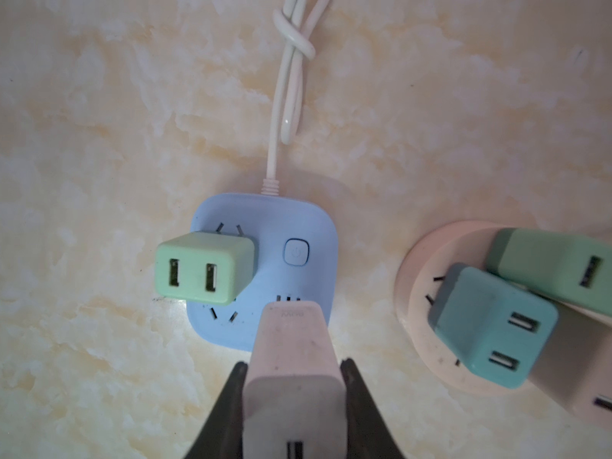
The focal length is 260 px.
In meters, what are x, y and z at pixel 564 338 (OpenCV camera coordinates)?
(0.116, 0.046, 0.122)

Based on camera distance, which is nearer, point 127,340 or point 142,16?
point 142,16

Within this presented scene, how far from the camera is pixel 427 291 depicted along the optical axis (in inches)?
6.37

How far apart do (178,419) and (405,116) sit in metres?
0.286

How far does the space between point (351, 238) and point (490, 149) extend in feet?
0.349

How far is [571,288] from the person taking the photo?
0.366 ft

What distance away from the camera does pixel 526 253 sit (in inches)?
5.08

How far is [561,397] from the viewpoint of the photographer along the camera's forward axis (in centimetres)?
12.2

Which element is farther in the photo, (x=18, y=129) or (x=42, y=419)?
(x=42, y=419)

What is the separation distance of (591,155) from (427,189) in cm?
10.2

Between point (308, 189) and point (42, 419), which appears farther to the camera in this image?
point (42, 419)

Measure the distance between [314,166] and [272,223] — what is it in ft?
0.175

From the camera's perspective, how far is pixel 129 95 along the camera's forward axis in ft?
0.604

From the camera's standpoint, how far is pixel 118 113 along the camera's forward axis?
0.610 ft

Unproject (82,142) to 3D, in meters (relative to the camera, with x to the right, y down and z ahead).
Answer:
(-0.173, -0.063, 0.189)

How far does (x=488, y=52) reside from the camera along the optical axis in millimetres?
172

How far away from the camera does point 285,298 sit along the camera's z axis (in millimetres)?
164

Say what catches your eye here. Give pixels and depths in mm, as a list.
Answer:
- teal plug [485,325]: 118 mm
- light green plug [202,270]: 117 mm
- blue power strip [273,222]: 160 mm
- round pink power strip [417,302]: 163 mm
- pink plug [596,378]: 115 mm
- pale pink-white plug [292,349]: 87 mm
